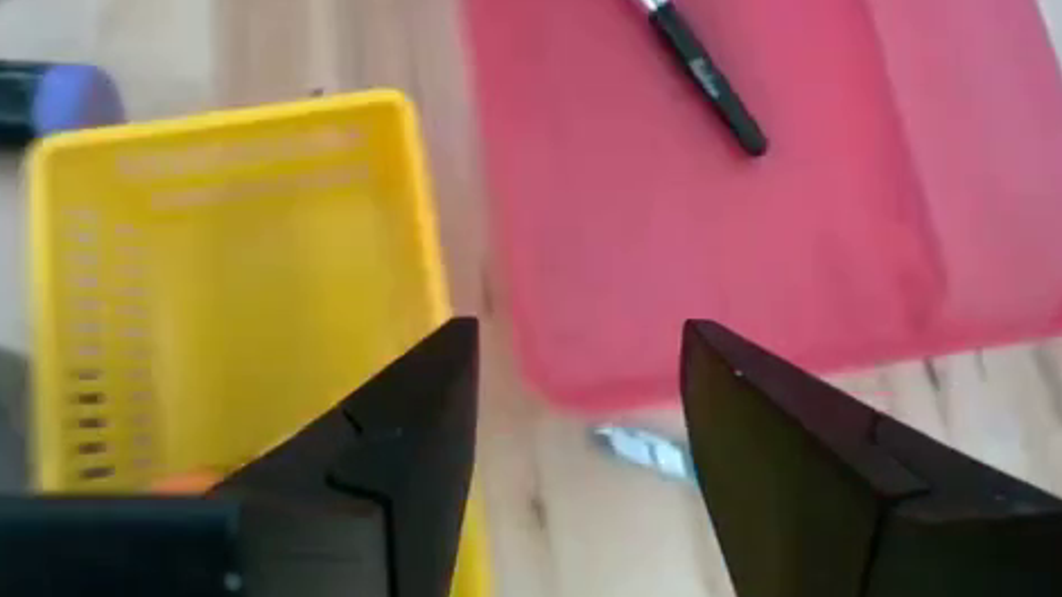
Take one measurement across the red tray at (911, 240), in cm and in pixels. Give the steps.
Real span ≈ 19.5 cm
Opposite edges: (479, 118), (1048, 41)
Span in the image = sqrt((1048 - 479)^2 + (118 - 41)^2) = 574 px
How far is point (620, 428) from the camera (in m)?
0.26
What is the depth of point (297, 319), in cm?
26.2
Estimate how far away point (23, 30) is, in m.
0.28
